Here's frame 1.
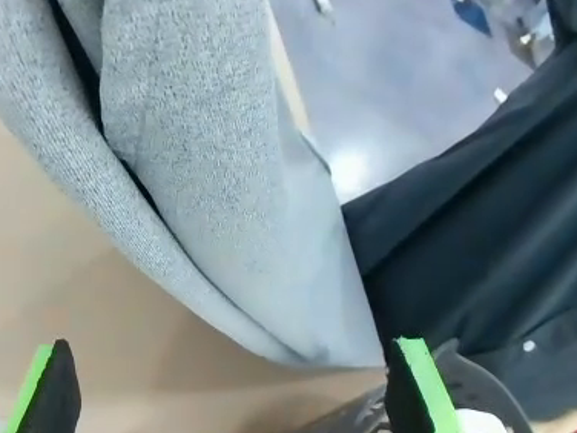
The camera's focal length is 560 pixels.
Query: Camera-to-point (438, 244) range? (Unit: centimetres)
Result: Close to 54.7 centimeters.
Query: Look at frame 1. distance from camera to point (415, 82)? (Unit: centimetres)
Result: Maybe 247.6 centimeters.
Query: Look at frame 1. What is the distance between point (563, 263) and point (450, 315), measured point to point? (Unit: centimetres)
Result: 13.0 centimeters
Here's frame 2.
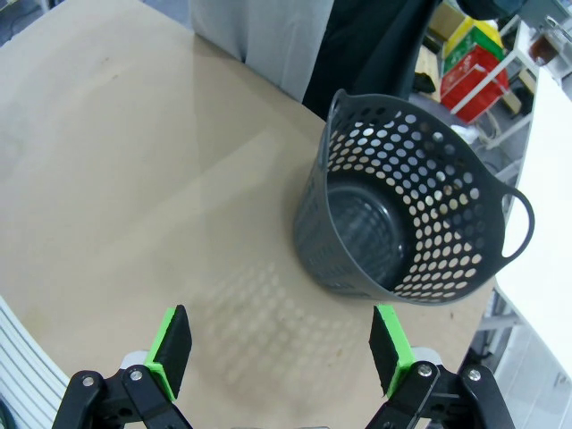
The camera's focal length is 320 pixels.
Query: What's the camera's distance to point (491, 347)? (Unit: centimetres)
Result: Around 144.0 centimeters.
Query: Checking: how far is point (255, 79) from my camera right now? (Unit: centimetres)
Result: About 56.8 centimeters.
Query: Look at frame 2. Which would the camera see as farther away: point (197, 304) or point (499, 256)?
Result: Point (197, 304) is the more distant one.
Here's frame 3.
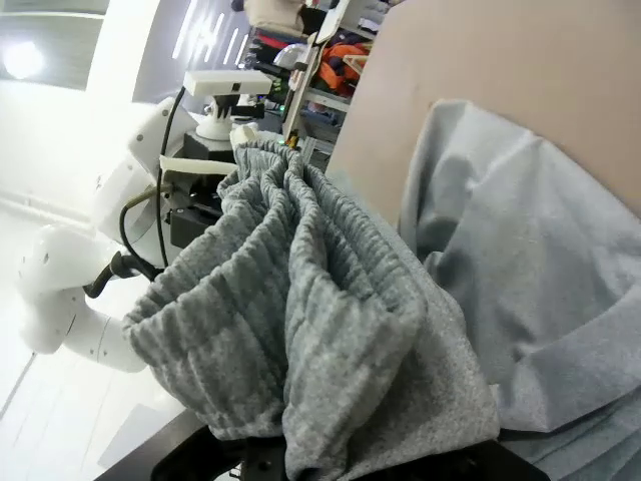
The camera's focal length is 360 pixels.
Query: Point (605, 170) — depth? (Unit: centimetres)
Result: That's 14.4 centimeters.
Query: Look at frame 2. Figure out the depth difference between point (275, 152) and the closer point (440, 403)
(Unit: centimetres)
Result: The gap is 44.8 centimeters.
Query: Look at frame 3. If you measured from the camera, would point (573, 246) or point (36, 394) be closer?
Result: The closer one is point (573, 246).
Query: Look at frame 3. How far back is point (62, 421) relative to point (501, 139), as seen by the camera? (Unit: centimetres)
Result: It's 202.0 centimeters deeper.
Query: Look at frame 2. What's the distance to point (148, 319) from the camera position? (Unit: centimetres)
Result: Around 41.1 centimeters.
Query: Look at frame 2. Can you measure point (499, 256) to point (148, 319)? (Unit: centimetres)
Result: It's about 46.5 centimeters.
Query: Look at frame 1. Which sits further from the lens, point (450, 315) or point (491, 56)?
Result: I think point (491, 56).
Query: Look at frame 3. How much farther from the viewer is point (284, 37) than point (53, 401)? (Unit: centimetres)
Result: 104.6 centimeters.
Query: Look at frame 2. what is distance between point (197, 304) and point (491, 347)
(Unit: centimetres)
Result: They're about 169.5 centimeters apart.
